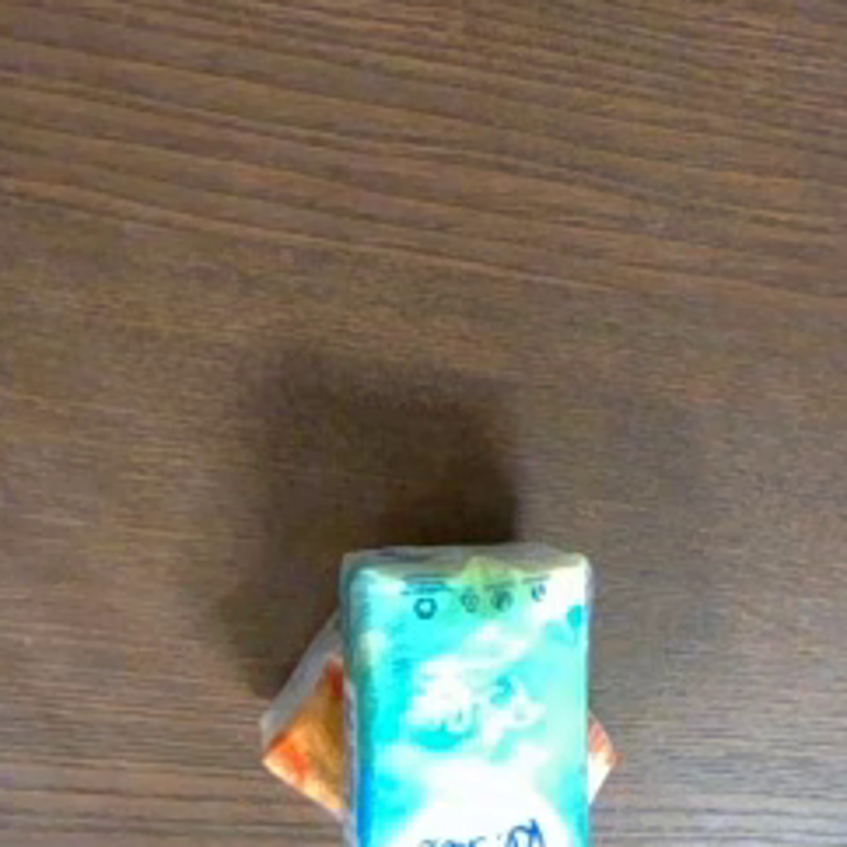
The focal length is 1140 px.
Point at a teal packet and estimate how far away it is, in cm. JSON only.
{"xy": [467, 617], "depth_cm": 23.8}
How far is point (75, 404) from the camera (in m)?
0.271
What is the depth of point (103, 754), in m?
0.293
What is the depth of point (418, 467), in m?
0.279
